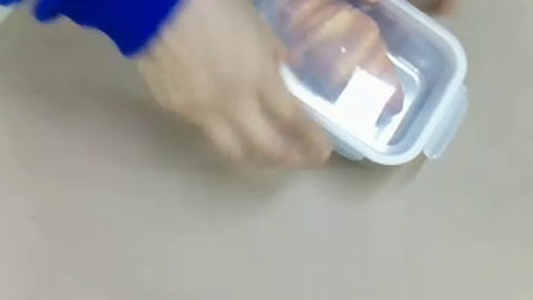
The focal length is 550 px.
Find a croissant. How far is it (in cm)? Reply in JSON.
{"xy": [333, 40], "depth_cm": 43.6}
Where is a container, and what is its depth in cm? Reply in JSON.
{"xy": [377, 70], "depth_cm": 45.0}
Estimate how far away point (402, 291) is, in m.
0.449
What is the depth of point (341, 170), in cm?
46.0
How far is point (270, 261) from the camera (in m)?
0.435
